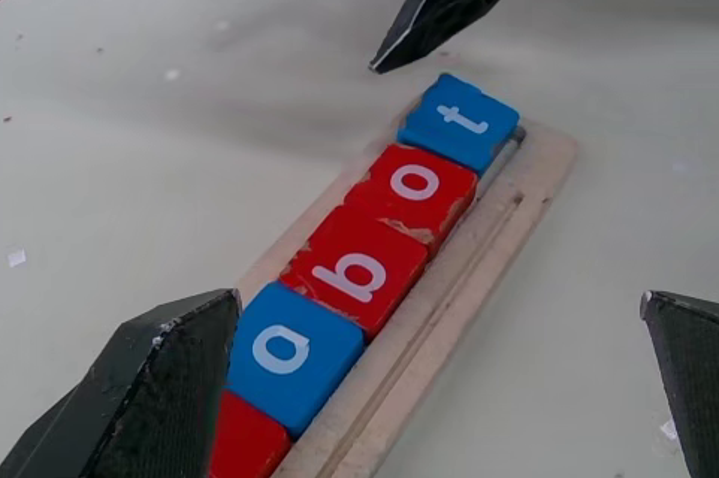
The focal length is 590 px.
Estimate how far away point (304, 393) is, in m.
0.14
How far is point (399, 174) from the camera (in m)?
0.18
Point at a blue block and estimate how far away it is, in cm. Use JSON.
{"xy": [296, 348], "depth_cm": 14.6}
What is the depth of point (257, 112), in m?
0.21
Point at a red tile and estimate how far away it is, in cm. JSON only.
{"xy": [413, 190], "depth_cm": 17.7}
